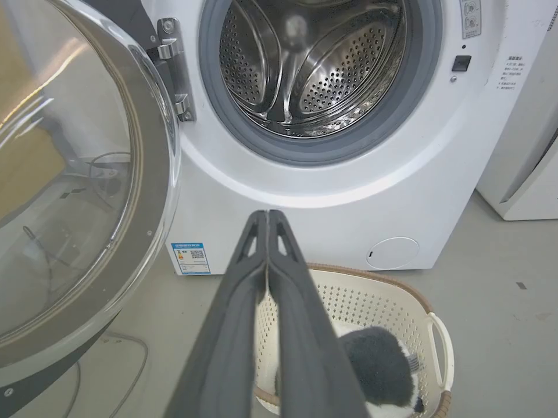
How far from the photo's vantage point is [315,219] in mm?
579

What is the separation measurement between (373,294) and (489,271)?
39.6cm

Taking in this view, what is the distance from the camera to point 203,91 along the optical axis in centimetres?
43.1

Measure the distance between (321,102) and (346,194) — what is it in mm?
348

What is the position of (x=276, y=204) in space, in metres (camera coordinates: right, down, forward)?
(-0.005, -0.009, 0.549)

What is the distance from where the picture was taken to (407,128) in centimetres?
47.5

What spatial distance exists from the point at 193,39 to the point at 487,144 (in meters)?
0.50

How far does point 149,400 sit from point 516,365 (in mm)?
705

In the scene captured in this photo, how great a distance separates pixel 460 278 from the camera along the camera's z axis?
707mm

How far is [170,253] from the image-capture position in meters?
0.64

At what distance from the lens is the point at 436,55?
0.40m

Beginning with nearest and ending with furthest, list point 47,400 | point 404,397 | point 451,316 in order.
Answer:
point 404,397 → point 47,400 → point 451,316

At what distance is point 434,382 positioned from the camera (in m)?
0.40

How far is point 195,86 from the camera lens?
42.6 centimetres

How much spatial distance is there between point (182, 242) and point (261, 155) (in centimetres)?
27.0

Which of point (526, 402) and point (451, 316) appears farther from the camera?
point (451, 316)

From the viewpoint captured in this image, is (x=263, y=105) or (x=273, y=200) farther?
(x=263, y=105)

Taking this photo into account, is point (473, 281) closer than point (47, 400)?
No

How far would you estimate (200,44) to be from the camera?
1.281 feet

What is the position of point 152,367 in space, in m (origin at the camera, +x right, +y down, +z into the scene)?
(-0.252, 0.316, 0.558)

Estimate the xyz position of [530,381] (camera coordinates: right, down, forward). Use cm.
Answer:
(47.5, 32.6, 52.1)

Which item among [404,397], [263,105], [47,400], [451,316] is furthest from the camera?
[263,105]

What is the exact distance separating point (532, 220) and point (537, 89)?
0.39 metres
